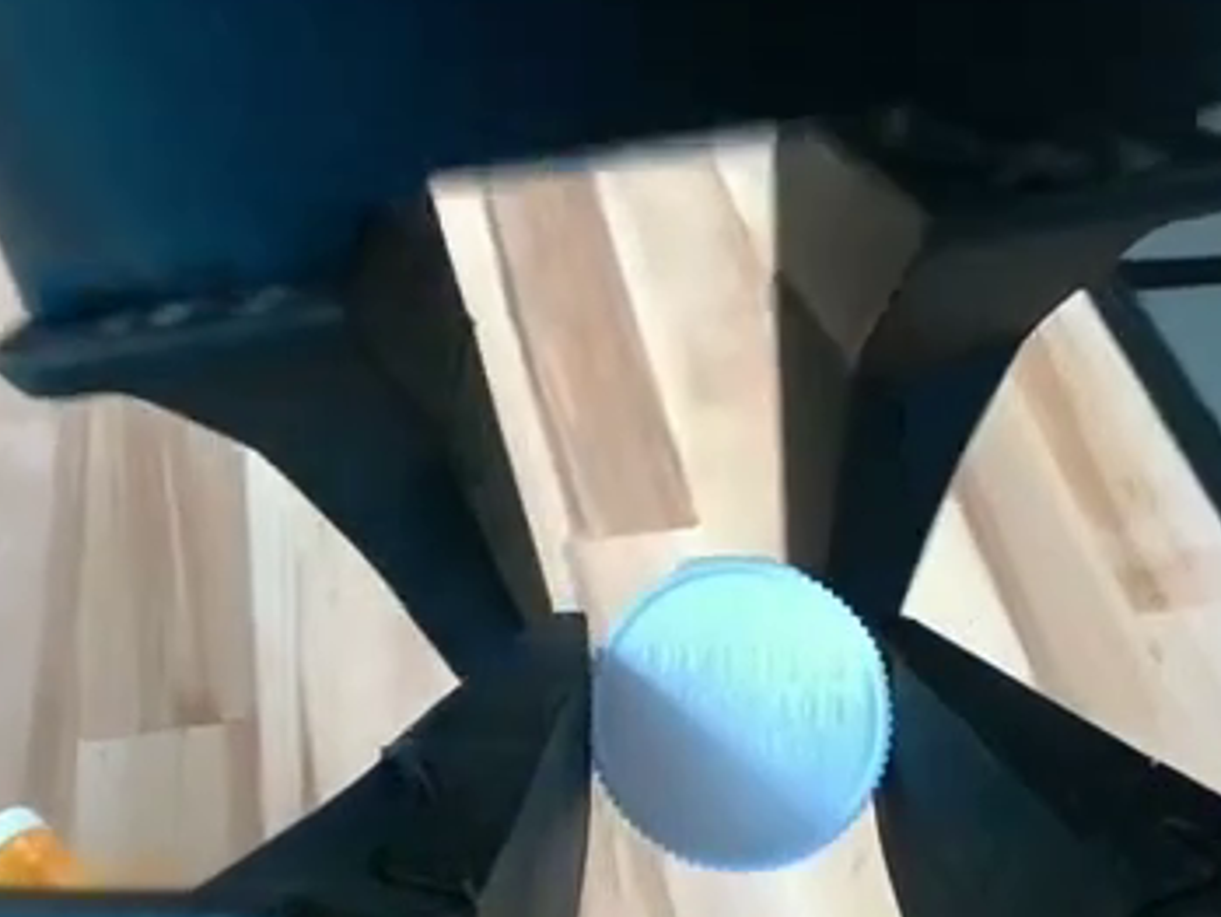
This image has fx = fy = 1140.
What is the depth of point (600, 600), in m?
0.33
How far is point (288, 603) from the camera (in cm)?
31.0
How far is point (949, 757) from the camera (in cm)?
8.3
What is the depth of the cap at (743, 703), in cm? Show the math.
Real span: about 2.5 cm
Edges: (743, 558), (743, 869)
Span in the image = 869 - 558 = 311 px
Depth = focal length * real span / span in the image = 1140 * 2.5 / 311 = 9.2 cm
